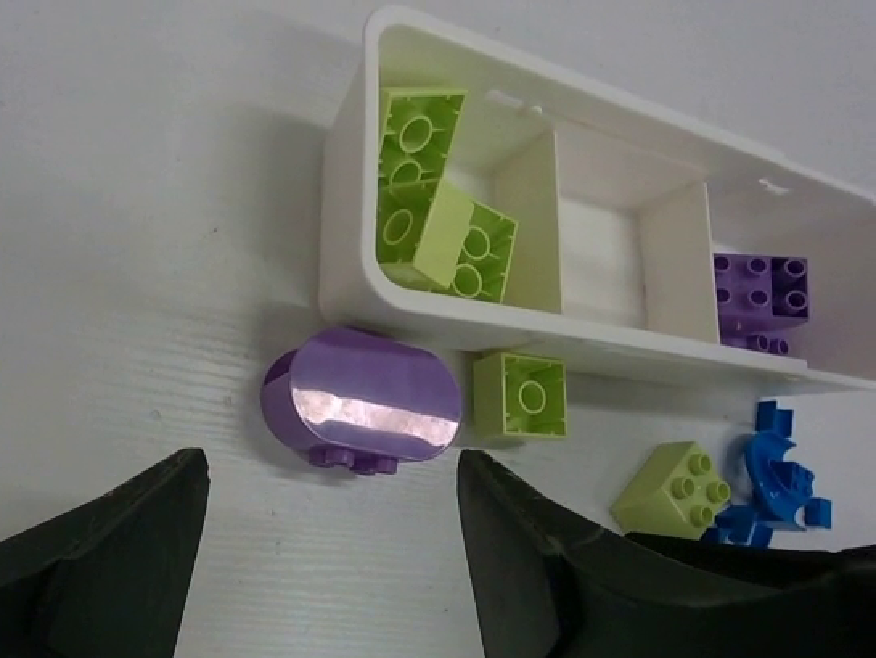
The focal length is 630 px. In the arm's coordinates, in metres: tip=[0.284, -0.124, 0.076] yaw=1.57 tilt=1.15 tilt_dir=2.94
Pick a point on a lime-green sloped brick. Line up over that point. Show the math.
Lime-green sloped brick: pixel (417, 116)
Where the gripper would land: (260, 484)
Gap right in the picture ~ 0.036 m
Gap up in the picture ~ 0.119 m
Picture right, in the arm's axes = (cos(yaw), sin(yaw)) = (cos(1.57), sin(1.57)) = (0.001, 1.000)
Picture up, in the arm's axes = (-sin(yaw), cos(yaw)) = (-1.000, 0.001)
Move = gap right * picture right + gap up * picture up = 0.036 * (0.001, 1.000) + 0.119 * (-1.000, 0.001) = (-0.119, 0.036) m
Goal = tip + move = (0.284, -0.124) + (-0.119, 0.036) = (0.165, -0.088) m
Length of the move = sqrt((-0.119)**2 + 0.036**2) = 0.124 m
Lined up before the move (within 0.02 m)? 0.124 >= 0.02, so no
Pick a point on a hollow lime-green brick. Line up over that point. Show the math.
Hollow lime-green brick: pixel (677, 494)
Where the gripper would land: (260, 484)
Gap right in the picture ~ 0.181 m
Gap up in the picture ~ -0.002 m
Picture right, in the arm's axes = (cos(yaw), sin(yaw)) = (cos(1.57), sin(1.57)) = (0.001, 1.000)
Picture up, in the arm's axes = (-sin(yaw), cos(yaw)) = (-1.000, 0.001)
Move = gap right * picture right + gap up * picture up = 0.181 * (0.001, 1.000) + (-0.002) * (-1.000, 0.001) = (0.002, 0.181) m
Goal = tip + move = (0.284, -0.124) + (0.002, 0.181) = (0.286, 0.057) m
Length of the move = sqrt(0.002**2 + 0.181**2) = 0.181 m
Lined up before the move (within 0.02 m)? 0.181 >= 0.02, so no
